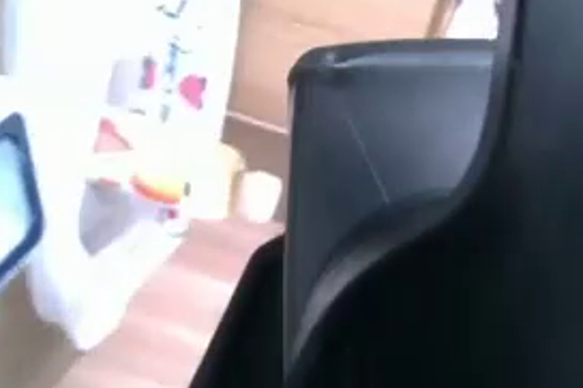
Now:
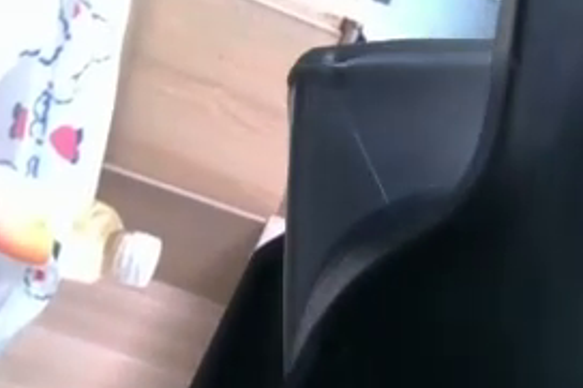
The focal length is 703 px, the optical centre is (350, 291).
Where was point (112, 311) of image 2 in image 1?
[238, 248]
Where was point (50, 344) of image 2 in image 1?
[184, 278]
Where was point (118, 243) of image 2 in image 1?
[242, 183]
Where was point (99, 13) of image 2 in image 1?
out of view
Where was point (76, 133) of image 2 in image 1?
[200, 82]
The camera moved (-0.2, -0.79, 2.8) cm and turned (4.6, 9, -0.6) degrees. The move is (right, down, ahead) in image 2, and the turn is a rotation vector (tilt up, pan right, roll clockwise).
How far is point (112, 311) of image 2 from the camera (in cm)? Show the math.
Same point in image 1: (238, 248)
Lens distortion: small
Without the rotation = (238, 248) rotated by (-4.6, -9, 0.6) degrees = (121, 302)
Parallax in x = 121 − 112 = 9 px, too small to triangulate
Estimated depth ≈ 89.1 cm
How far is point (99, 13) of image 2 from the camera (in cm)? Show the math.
Same point in image 1: out of view, so can't triangulate
Estimated depth ≈ 47.8 cm
